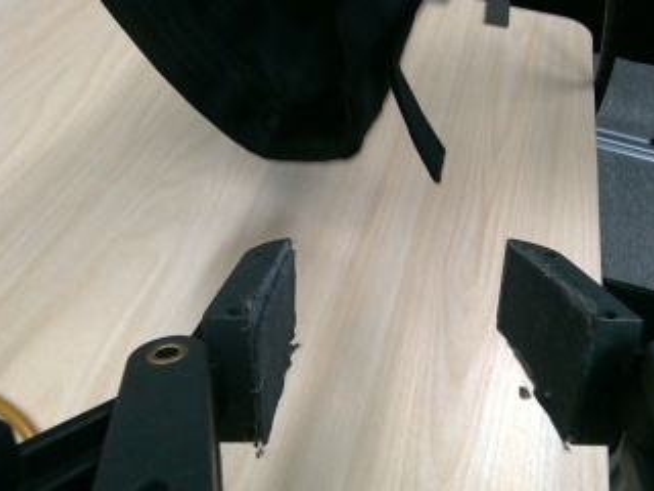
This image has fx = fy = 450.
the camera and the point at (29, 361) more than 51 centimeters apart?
No
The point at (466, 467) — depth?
18.2 centimeters
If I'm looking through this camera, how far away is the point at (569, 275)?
8.0 centimeters
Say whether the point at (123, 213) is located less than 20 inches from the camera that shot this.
Yes
